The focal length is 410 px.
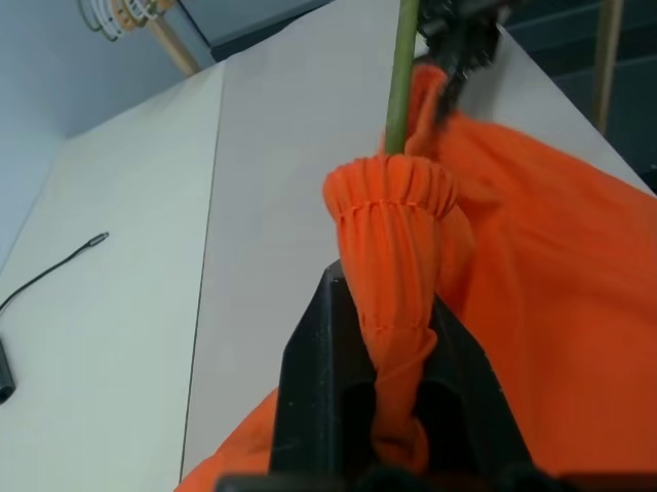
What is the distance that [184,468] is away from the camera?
0.30 metres

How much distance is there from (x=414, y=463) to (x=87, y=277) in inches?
20.93

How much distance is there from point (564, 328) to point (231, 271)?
0.28m

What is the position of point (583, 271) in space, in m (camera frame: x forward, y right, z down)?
(0.226, 0.144, 0.013)

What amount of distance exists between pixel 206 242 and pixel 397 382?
1.316 ft

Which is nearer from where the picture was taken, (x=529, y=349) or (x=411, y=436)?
(x=411, y=436)

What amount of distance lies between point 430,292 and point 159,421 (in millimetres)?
338

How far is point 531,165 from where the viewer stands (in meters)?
0.28

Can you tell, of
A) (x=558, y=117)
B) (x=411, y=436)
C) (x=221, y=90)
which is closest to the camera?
(x=411, y=436)

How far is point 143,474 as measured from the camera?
1.023ft

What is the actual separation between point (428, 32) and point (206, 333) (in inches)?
12.41

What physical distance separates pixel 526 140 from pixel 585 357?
0.17 m

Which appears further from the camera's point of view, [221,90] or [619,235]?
[221,90]

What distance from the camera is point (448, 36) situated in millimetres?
314

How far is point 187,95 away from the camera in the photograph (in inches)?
27.00

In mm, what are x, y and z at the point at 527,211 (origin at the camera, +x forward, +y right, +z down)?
(275, 136, -25)

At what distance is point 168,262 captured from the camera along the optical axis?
444mm

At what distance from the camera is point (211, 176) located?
1.654 feet

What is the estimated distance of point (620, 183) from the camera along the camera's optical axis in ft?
0.81

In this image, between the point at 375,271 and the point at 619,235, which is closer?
the point at 375,271

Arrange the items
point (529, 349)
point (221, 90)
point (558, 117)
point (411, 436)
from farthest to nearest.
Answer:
point (221, 90)
point (558, 117)
point (529, 349)
point (411, 436)

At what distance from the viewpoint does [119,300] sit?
1.455 feet

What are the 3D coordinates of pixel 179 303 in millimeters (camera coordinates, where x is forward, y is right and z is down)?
(401, -148, 55)
